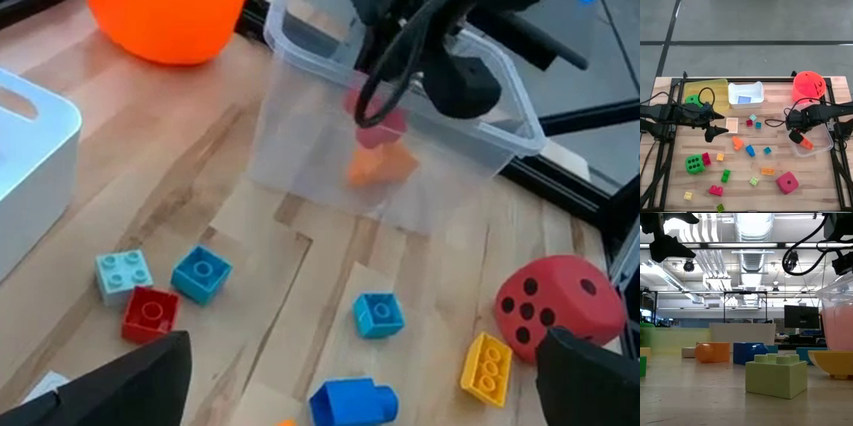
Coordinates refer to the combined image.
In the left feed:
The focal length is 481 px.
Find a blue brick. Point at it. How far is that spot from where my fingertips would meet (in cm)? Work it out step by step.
Where the fingertips would meet: pixel (361, 349), depth ~ 11.0 cm
Blue brick: pixel (352, 406), depth ~ 32.6 cm
Ahead = object depth - fingertip depth = 32.6 - 11.0 = 21.6 cm
Right of the fingertips ~ 1.4 cm
Down from the fingertips ~ 7.6 cm
Distance = sqrt(ahead**2 + right**2 + down**2) = sqrt(21.6**2 + 1.4**2 + 7.6**2) = 22.9 cm
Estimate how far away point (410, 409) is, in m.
0.378
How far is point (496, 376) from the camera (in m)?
0.408
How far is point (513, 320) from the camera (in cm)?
45.7
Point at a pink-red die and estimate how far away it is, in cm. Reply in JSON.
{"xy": [559, 302], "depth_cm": 41.4}
